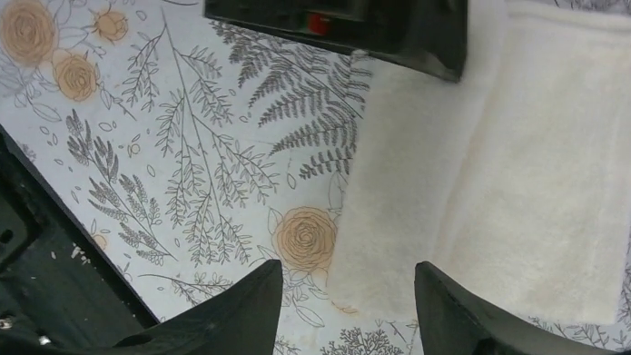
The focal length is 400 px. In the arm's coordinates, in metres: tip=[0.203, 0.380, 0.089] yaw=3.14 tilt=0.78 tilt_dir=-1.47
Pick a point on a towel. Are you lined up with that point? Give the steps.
Towel: at (502, 161)
Going straight down, the gripper lands at: (362, 237)
Offset right in the image ~ 0.078 m
Offset up in the image ~ 0.043 m
Image right, in the arm's axes = (cos(yaw), sin(yaw)) = (cos(3.14), sin(3.14)) = (-1.000, 0.002)
Image up, in the arm's axes = (-sin(yaw), cos(yaw)) = (-0.002, -1.000)
Move = offset right * image right + offset up * image up = 0.078 * (-1.000, 0.002) + 0.043 * (-0.002, -1.000) = (-0.078, -0.043) m
Target = tip + move = (0.203, 0.380) + (-0.078, -0.043) = (0.125, 0.337) m
Distance to move = sqrt((-0.078)**2 + (-0.043)**2) = 0.089 m
Lined up (within 0.02 m)? 0.089 >= 0.02, so no
